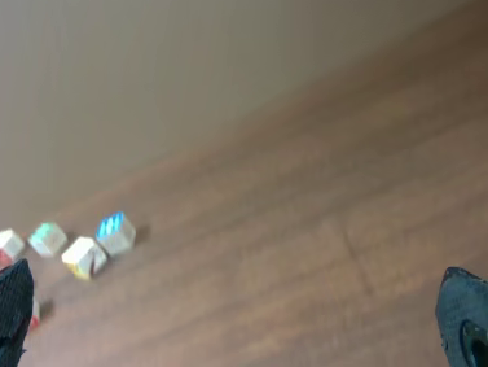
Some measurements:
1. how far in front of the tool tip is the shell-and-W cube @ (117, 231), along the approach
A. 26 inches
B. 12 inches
B
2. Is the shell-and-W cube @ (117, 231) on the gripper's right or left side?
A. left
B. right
A
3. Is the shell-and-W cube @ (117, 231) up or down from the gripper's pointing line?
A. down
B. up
A
